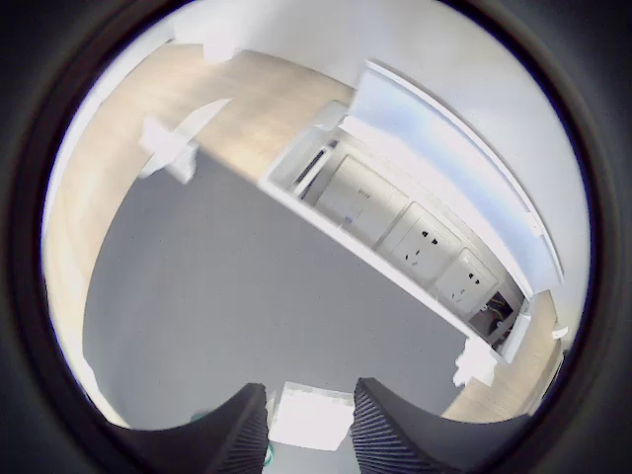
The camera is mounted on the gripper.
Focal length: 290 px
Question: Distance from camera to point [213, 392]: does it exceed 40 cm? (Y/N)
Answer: N

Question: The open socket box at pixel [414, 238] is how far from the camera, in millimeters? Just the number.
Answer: 315

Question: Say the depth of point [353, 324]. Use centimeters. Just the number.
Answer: 20.1

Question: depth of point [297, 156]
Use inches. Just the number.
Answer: 8.7

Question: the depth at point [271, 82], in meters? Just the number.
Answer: 0.226

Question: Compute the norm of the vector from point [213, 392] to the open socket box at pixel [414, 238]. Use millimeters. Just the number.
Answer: 274

